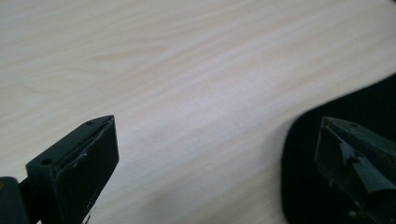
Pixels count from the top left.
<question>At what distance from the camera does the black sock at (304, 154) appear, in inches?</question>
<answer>That's 5.1in.</answer>
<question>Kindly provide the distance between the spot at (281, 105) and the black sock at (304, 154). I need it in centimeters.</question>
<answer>My estimate is 4.0cm.</answer>
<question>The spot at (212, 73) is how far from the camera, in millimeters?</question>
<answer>Somewhere near 169mm.</answer>
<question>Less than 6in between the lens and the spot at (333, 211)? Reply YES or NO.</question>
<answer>YES</answer>
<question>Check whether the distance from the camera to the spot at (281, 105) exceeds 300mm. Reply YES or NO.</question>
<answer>NO</answer>
